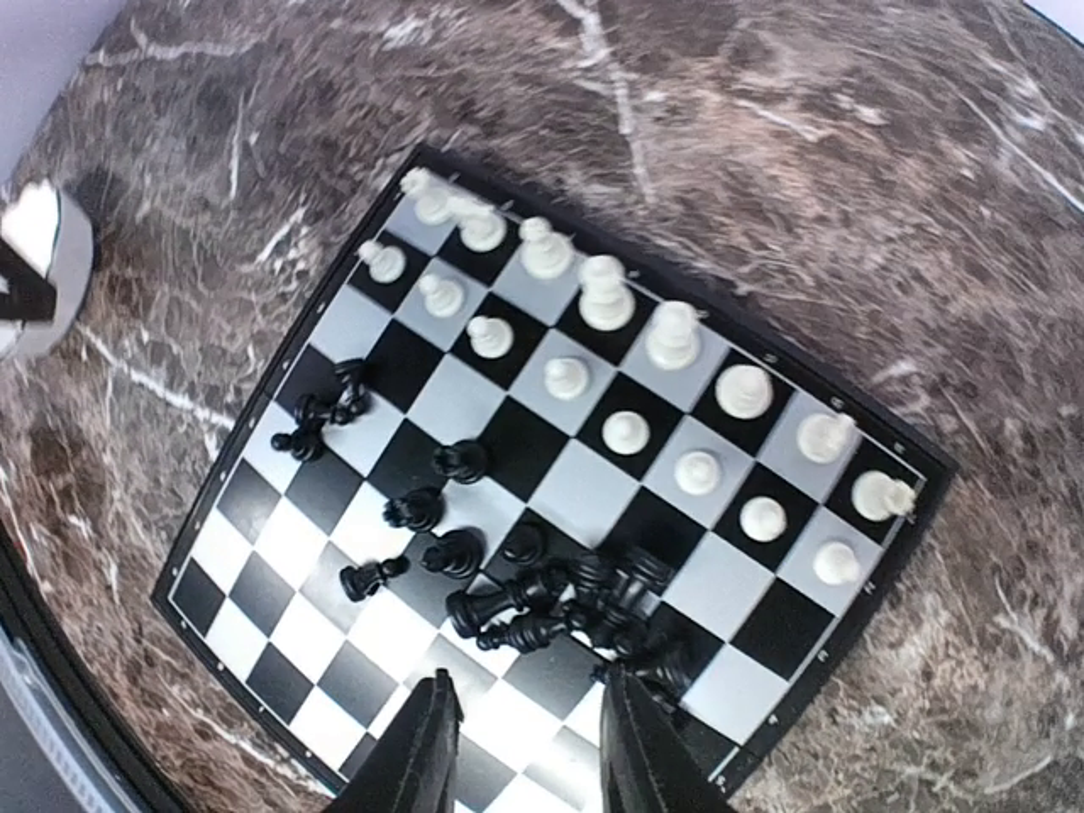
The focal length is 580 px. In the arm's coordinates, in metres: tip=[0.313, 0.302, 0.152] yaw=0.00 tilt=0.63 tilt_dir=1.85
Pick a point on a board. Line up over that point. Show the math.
Board: at (317, 664)
Going straight down, the gripper lands at: (592, 596)
Offset right in the image ~ -0.124 m
Offset up in the image ~ -0.041 m
Image right, in the arm's axes = (cos(yaw), sin(yaw)) = (cos(0.00), sin(0.00)) = (1.000, 0.000)
Image up, in the arm's axes = (-sin(yaw), cos(yaw)) = (0.000, 1.000)
Move = offset right * image right + offset up * image up = -0.124 * (1.000, 0.000) + (-0.041) * (0.000, 1.000) = (-0.124, -0.041) m
Goal = tip + move = (0.313, 0.302) + (-0.124, -0.041) = (0.189, 0.261) m
Length of the move = sqrt((-0.124)**2 + (-0.041)**2) = 0.131 m
Lined up before moving (within 0.02 m)? 0.131 >= 0.02, so no
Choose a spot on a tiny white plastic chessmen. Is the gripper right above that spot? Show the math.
Tiny white plastic chessmen: at (742, 388)
Going straight down, the gripper lands at: (592, 596)
Offset right in the image ~ 0.057 m
Offset up in the image ~ 0.074 m
Image right, in the arm's axes = (cos(yaw), sin(yaw)) = (cos(0.00), sin(0.00)) = (1.000, 0.000)
Image up, in the arm's axes = (-sin(yaw), cos(yaw)) = (0.000, 1.000)
Move = offset right * image right + offset up * image up = 0.057 * (1.000, 0.000) + 0.074 * (0.000, 1.000) = (0.057, 0.074) m
Goal = tip + move = (0.313, 0.302) + (0.057, 0.074) = (0.370, 0.376) m
Length of the move = sqrt(0.057**2 + 0.074**2) = 0.093 m
Lined up (within 0.02 m)? 0.093 >= 0.02, so no
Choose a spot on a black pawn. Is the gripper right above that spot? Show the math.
Black pawn: at (363, 580)
Going straight down, the gripper lands at: (592, 596)
Offset right in the image ~ -0.093 m
Offset up in the image ~ 0.002 m
Image right, in the arm's axes = (cos(yaw), sin(yaw)) = (cos(0.00), sin(0.00)) = (1.000, 0.000)
Image up, in the arm's axes = (-sin(yaw), cos(yaw)) = (0.000, 1.000)
Move = offset right * image right + offset up * image up = -0.093 * (1.000, 0.000) + 0.002 * (0.000, 1.000) = (-0.093, 0.002) m
Goal = tip + move = (0.313, 0.302) + (-0.093, 0.002) = (0.220, 0.304) m
Length of the move = sqrt((-0.093)**2 + 0.002**2) = 0.093 m
Lined up (within 0.02 m)? 0.093 >= 0.02, so no
